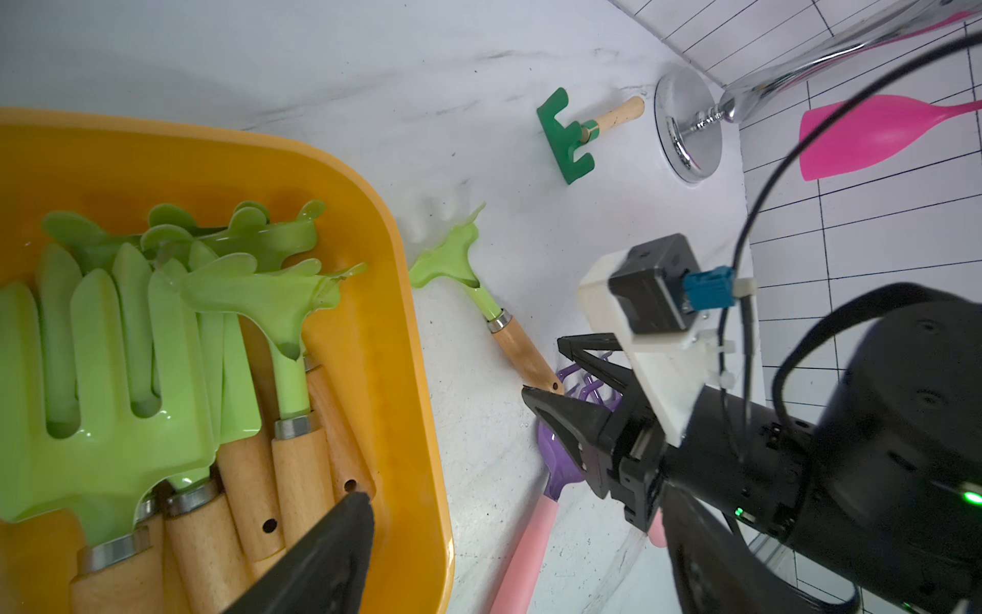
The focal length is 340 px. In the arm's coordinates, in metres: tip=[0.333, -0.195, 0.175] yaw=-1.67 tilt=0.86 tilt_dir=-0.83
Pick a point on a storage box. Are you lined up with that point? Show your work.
Storage box: at (403, 340)
Going straight down, the gripper lands at: (358, 422)
Offset right in the image ≈ 0.006 m
Offset up in the image ≈ 0.046 m
Image right, in the arm's axes = (cos(yaw), sin(yaw)) = (cos(-1.67), sin(-1.67)) = (-0.099, -0.995)
Image up, in the arm's axes = (-sin(yaw), cos(yaw)) = (0.995, -0.099)
Move = offset right × image right + offset up × image up = 0.006 × (-0.099, -0.995) + 0.046 × (0.995, -0.099) = (0.045, -0.011) m
Goal = tip + move = (0.333, -0.195) + (0.045, -0.011) = (0.378, -0.206) m
Distance to move = √(0.045² + (-0.011)²) = 0.046 m
Lined up (within 0.02 m)? 0.046 ≥ 0.02, so no
